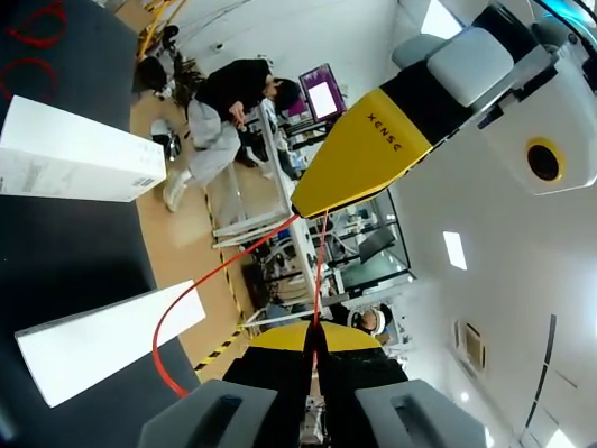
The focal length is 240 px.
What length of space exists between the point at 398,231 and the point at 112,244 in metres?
6.173

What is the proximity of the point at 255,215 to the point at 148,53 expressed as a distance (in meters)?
2.349

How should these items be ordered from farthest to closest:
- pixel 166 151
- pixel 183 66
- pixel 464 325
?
pixel 464 325, pixel 183 66, pixel 166 151

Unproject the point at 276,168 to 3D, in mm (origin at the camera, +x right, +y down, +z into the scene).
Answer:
(-173, -425, 1802)

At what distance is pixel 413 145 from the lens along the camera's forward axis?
0.212 ft

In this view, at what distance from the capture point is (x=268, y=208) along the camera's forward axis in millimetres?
3705

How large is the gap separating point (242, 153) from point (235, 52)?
134.5cm

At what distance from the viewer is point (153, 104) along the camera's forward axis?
4.771 feet

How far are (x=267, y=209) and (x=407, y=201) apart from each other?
10.396ft

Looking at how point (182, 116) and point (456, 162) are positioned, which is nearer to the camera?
point (182, 116)

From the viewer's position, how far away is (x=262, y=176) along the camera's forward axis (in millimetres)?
3914

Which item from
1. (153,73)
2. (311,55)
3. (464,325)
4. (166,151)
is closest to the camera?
(153,73)

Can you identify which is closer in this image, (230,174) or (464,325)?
(230,174)

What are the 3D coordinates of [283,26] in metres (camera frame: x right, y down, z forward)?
(-0.228, -2.285, 2.039)

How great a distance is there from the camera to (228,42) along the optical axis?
2.033m

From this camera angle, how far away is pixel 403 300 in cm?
427.7

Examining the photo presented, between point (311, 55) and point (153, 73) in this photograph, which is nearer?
point (153, 73)

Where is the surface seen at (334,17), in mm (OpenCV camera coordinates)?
(382, -2498, 2025)

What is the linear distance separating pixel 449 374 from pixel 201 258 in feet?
17.323

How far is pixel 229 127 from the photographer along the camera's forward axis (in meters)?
1.391

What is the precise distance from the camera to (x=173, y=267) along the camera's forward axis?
137.2 centimetres

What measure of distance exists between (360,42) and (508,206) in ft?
9.554

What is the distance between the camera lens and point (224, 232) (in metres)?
1.945
